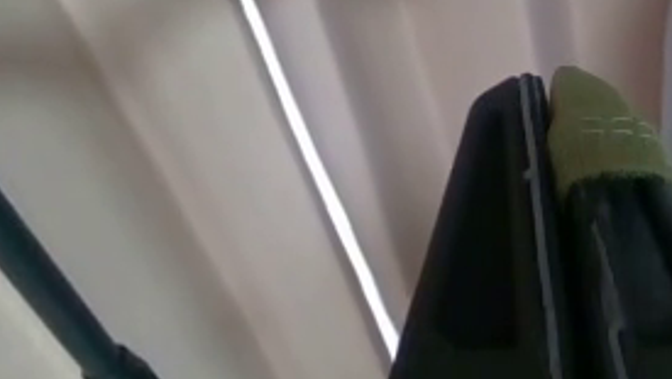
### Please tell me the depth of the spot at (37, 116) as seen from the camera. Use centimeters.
It's about 60.3 cm away.

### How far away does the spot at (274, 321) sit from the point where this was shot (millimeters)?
Estimated at 843 mm.

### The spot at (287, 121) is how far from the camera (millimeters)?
About 626 mm.

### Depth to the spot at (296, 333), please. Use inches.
About 33.6 in.

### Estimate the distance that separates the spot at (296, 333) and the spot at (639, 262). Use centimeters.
Straight line: 78.0 cm.

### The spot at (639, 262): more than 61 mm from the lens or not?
Yep

